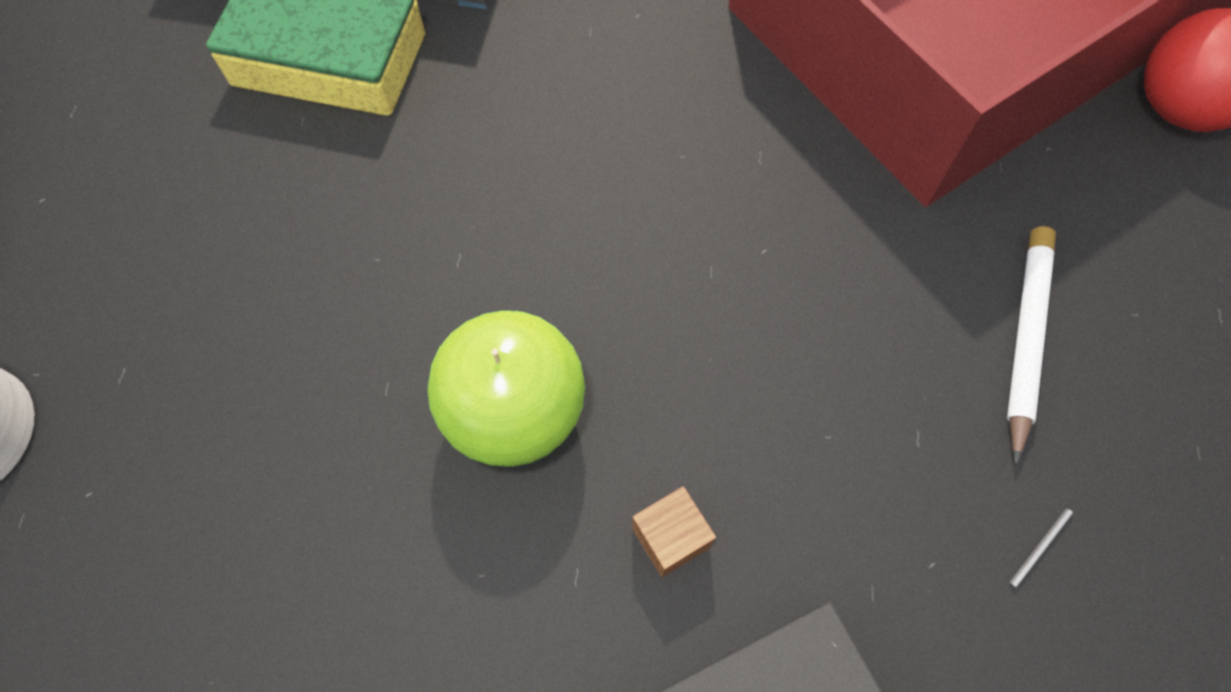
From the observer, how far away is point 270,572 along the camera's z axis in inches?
15.42

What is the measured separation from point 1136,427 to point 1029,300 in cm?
7.8

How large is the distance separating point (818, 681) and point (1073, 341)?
219 millimetres

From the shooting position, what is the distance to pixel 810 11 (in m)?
0.460

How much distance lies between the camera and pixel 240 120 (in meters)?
0.492

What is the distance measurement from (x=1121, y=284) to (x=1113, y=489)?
112 mm

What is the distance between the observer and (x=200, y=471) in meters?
0.411

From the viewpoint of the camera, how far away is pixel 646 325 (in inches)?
17.33

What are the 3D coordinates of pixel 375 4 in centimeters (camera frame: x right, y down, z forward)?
(-13.4, -19.1, 48.3)

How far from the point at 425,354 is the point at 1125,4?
0.461 meters

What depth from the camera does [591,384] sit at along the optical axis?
427 millimetres

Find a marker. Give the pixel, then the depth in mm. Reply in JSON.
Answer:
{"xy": [1031, 336], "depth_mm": 424}

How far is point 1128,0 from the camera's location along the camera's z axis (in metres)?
0.521

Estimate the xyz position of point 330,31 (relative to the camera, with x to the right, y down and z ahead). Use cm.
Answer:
(-15.7, -17.3, 47.5)

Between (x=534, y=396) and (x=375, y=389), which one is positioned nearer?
(x=534, y=396)

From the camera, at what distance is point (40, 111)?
1.626 feet

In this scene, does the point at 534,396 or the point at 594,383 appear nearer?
the point at 534,396

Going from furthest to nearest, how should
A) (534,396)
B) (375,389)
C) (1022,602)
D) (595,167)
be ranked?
(595,167) > (375,389) > (1022,602) > (534,396)
